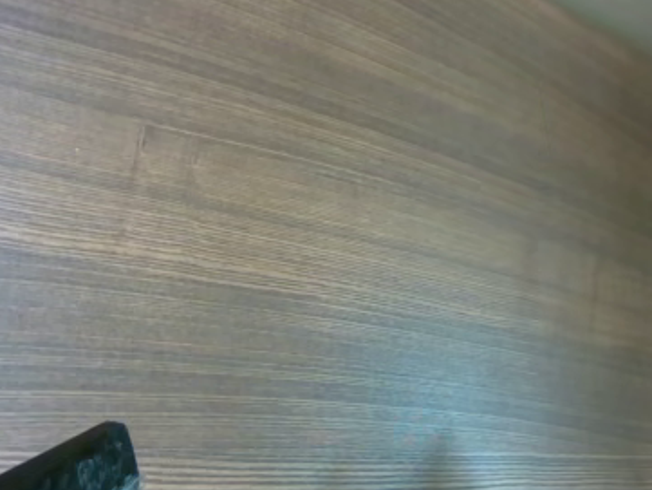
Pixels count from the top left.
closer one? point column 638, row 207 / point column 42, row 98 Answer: point column 42, row 98
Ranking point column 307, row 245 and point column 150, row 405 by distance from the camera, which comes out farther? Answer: point column 307, row 245
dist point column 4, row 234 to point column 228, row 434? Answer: about 194 mm
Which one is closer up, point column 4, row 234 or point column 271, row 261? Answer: point column 4, row 234
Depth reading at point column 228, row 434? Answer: about 432 mm
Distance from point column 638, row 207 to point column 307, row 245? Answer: about 439 mm
